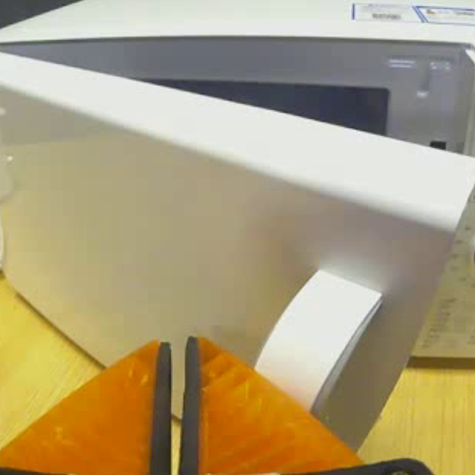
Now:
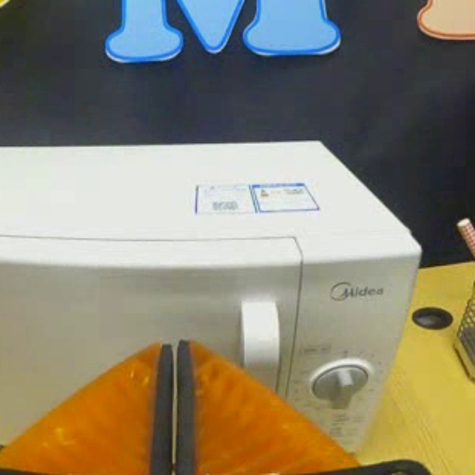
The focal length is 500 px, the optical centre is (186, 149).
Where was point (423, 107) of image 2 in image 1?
out of view
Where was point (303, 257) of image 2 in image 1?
out of view
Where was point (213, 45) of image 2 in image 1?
out of view
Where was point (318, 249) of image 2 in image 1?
out of view
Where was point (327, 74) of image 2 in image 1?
out of view
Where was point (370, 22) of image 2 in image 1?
out of view
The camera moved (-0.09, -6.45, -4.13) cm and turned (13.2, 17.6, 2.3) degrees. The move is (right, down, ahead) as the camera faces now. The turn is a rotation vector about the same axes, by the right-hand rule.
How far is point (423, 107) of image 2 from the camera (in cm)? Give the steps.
In image 1: out of view, so can't triangulate
Depth by eye ≈ 67.8 cm
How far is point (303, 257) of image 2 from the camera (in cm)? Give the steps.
In image 1: out of view, so can't triangulate
Depth by eye ≈ 25.2 cm
